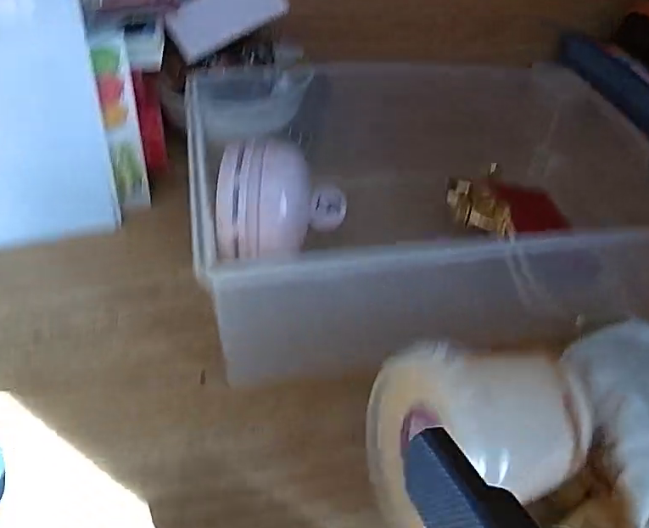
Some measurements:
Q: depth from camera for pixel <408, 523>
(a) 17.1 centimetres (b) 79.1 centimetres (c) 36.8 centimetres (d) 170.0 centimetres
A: a
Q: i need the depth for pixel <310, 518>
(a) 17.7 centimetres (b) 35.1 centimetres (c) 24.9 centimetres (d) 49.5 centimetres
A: a
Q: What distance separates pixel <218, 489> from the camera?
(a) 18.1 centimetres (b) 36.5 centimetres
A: a
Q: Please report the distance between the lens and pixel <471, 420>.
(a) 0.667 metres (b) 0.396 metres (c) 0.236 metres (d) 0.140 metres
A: d
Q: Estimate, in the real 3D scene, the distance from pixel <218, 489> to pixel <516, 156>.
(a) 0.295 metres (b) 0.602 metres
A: a
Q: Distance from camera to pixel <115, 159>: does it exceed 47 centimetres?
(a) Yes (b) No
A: b
